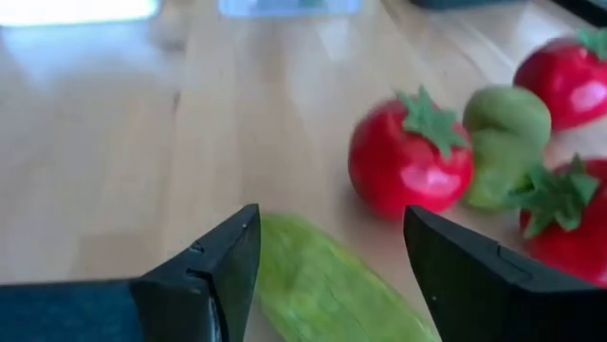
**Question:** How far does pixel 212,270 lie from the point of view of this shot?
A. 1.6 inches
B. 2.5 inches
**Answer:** B.

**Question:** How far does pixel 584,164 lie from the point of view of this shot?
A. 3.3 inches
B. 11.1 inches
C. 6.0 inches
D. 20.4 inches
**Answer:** C.

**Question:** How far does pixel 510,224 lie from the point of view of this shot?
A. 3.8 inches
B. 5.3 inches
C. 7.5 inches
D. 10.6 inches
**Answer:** C.

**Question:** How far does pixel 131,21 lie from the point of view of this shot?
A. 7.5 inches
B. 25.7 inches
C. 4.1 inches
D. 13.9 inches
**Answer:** D.

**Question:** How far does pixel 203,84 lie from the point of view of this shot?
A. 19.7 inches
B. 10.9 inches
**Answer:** B.

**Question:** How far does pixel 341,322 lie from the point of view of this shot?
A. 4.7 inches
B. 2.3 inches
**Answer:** A.

